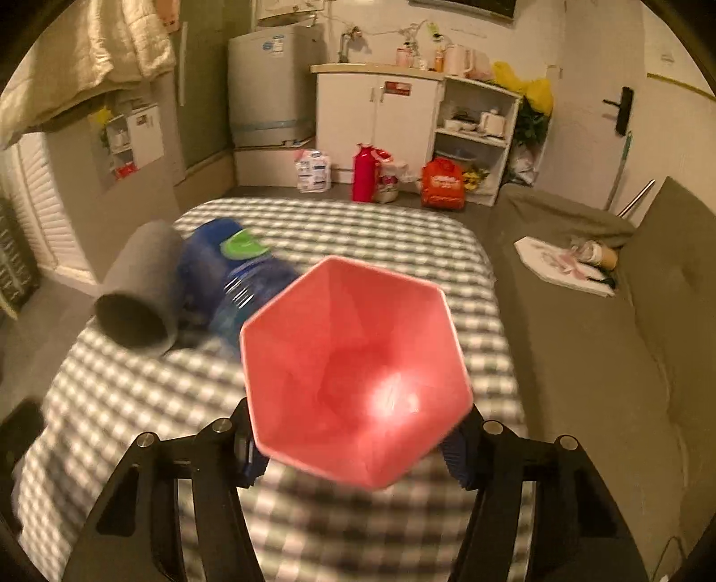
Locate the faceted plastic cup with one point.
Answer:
(358,371)

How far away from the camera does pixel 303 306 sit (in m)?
0.09

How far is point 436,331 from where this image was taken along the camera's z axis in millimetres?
88

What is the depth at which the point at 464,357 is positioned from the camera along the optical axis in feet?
0.61

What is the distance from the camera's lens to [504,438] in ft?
0.22

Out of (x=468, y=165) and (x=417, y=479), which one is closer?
(x=417, y=479)

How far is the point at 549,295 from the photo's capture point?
55.1cm

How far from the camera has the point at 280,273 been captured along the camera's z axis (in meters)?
0.15

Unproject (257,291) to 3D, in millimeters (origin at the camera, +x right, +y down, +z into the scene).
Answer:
(-54, -5, 142)

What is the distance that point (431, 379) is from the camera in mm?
90

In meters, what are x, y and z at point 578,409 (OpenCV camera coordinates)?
(0.392, 0.194, 0.344)

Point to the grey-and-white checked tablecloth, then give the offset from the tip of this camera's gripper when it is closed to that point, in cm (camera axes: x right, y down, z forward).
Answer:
(134, 403), offset (-16.2, 3.7, 1.0)

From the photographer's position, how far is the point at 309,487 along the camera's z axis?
12.1 cm

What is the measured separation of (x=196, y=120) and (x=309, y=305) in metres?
1.68

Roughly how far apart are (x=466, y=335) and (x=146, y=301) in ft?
0.75

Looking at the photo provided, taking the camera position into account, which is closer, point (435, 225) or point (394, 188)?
point (435, 225)

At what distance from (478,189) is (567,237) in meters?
1.06

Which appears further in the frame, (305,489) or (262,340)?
(305,489)

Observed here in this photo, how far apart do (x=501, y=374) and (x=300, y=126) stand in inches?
67.75
